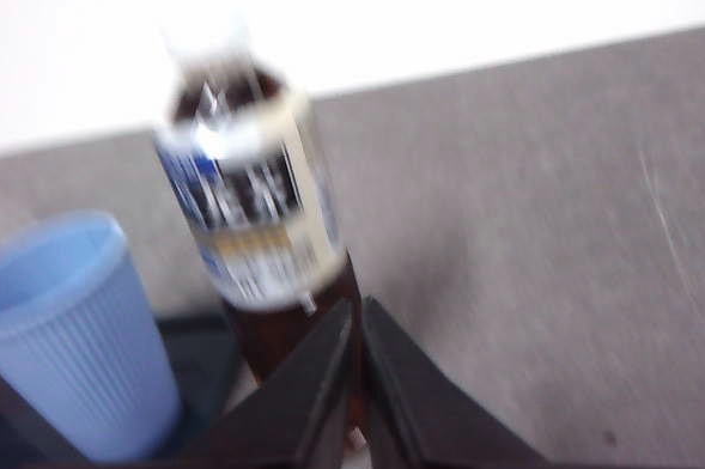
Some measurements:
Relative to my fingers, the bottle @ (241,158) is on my left.
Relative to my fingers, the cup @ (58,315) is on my left.
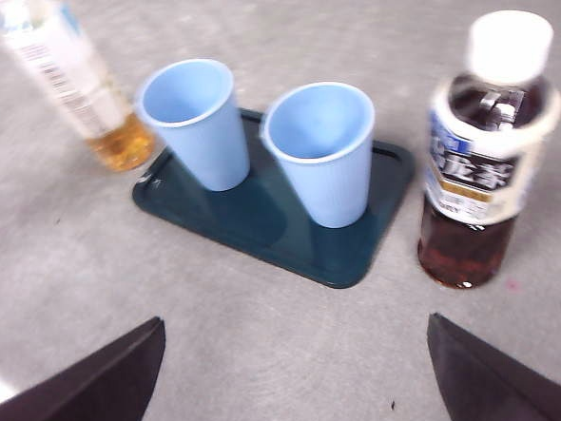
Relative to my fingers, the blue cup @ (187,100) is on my left.
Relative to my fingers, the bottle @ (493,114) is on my right.
